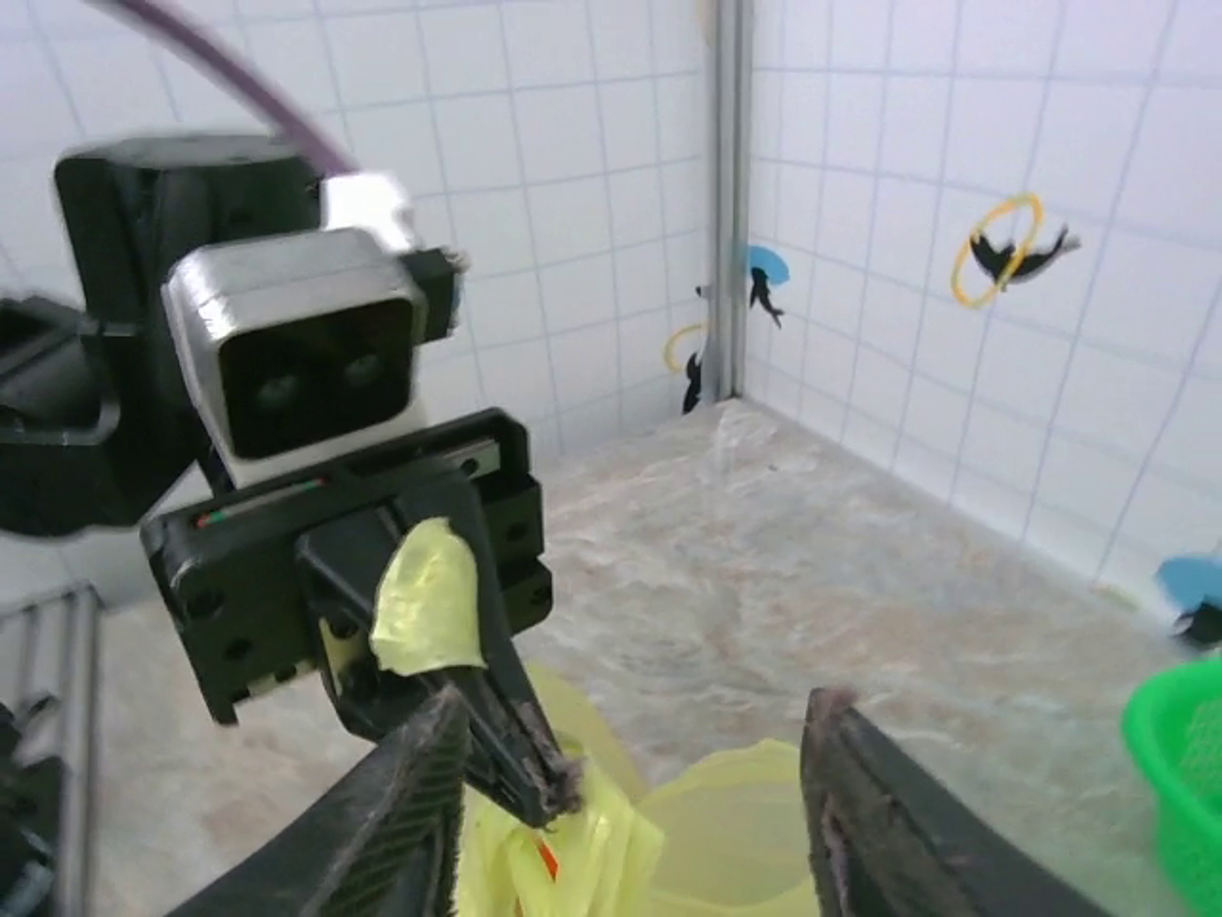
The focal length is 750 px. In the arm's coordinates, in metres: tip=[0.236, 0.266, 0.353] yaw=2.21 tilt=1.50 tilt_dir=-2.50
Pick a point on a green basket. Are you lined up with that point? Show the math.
Green basket: at (1173, 715)
Where the gripper would land if it went straight down: below the picture
Error right in the picture ~ 0.277 m
Error up in the picture ~ 0.213 m
Picture right, in the arm's axes = (cos(yaw), sin(yaw)) = (cos(2.21), sin(2.21)) = (-0.597, 0.803)
Picture up, in the arm's axes = (-sin(yaw), cos(yaw)) = (-0.803, -0.597)
Move = error right * picture right + error up * picture up = 0.277 * (-0.597, 0.803) + 0.213 * (-0.803, -0.597) = (-0.336, 0.095) m
New position = tip + move = (0.236, 0.266) + (-0.336, 0.095) = (-0.100, 0.361) m
Length of the move = sqrt((-0.336)**2 + 0.095**2) = 0.349 m
Lined up (within 0.02 m)? 0.349 >= 0.02, so no
